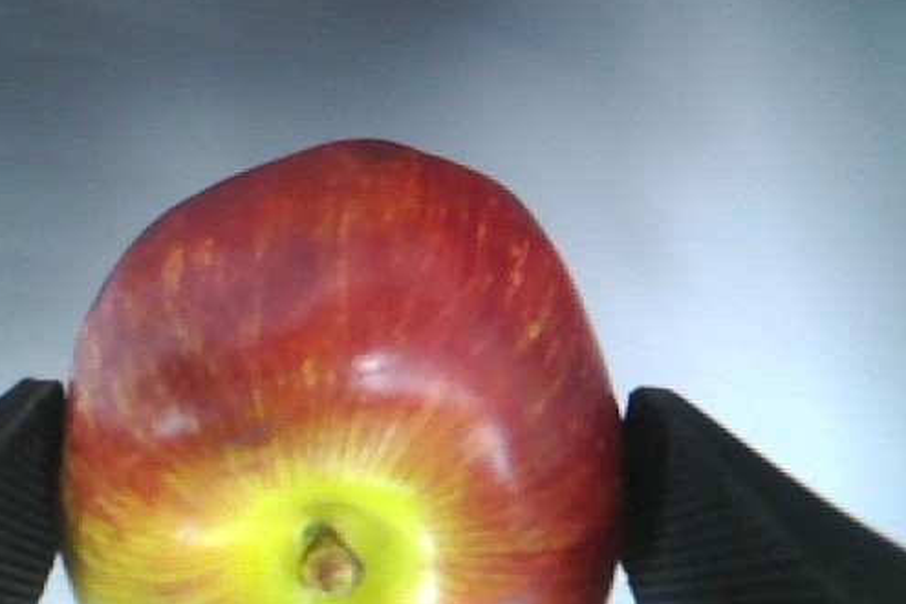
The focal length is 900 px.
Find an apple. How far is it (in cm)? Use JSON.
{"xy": [341, 454], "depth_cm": 9.6}
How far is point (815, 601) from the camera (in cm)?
7.8
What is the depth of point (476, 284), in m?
0.101
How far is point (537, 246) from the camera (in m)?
0.111
